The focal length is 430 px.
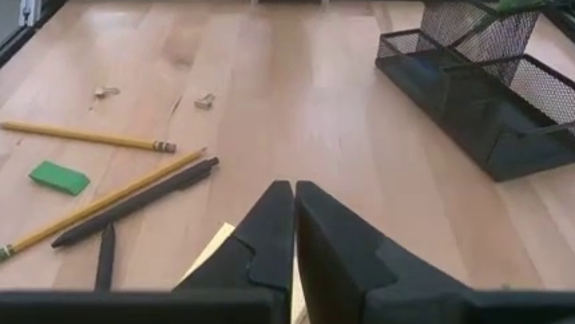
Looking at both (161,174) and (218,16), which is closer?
(161,174)

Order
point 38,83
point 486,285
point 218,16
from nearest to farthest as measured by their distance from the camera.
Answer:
1. point 486,285
2. point 38,83
3. point 218,16

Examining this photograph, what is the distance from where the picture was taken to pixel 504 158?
36.7 cm

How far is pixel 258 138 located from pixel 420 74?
177 millimetres

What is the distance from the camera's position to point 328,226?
0.081 metres

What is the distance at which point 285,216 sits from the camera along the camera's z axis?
8.4 cm

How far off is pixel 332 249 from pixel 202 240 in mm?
258

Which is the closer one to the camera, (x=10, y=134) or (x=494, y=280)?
(x=494, y=280)

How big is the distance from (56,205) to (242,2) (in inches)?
16.87

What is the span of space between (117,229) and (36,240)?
5.7 centimetres

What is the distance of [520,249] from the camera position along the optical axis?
32.6cm

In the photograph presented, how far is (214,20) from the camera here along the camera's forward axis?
589 mm

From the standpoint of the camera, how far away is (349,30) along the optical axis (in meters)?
0.575

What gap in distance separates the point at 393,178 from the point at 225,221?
147 mm

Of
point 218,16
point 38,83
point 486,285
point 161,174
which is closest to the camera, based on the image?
point 486,285

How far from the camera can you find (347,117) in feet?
1.430

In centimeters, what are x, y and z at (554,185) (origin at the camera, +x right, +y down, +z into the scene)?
(21.9, 1.8, 37.4)

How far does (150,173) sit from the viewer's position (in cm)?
36.8

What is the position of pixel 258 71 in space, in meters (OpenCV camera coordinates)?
(-0.034, -0.104, 0.493)

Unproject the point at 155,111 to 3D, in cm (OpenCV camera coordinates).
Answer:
(-13.5, -5.1, 43.1)

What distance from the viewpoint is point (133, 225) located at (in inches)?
12.87

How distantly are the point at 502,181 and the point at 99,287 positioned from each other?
0.323 metres

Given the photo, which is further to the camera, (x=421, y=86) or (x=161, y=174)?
(x=421, y=86)
